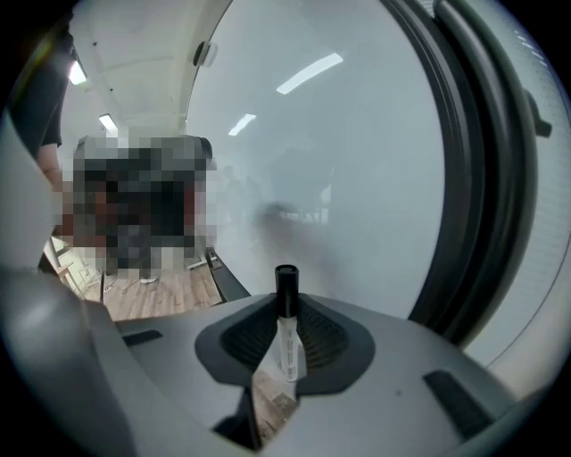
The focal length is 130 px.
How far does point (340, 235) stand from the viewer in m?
0.102

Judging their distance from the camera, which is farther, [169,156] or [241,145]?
[241,145]

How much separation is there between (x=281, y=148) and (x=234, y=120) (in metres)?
0.141

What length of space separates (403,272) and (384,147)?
0.079m

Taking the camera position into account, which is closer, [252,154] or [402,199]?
[402,199]

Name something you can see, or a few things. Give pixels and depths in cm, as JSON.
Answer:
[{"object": "marker", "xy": [288, 344], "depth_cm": 10.4}, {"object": "board", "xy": [357, 178], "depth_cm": 7.9}]

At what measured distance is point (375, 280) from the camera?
8.7 cm

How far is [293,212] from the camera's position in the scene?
134 millimetres

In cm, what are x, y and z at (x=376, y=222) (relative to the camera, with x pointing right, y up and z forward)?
(5.8, 0.3, 7.8)

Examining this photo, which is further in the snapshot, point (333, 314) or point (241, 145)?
point (241, 145)

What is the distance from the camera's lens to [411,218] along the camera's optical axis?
6.0cm

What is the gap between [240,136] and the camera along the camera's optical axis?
17.6 cm

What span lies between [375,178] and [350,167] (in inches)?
0.72

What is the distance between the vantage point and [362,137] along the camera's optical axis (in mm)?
68

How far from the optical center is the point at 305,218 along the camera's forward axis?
12.4 centimetres

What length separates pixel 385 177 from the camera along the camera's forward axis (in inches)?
2.60

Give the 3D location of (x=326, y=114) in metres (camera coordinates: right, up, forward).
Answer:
(0.029, 0.082, 0.079)

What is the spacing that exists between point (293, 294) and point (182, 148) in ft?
0.464
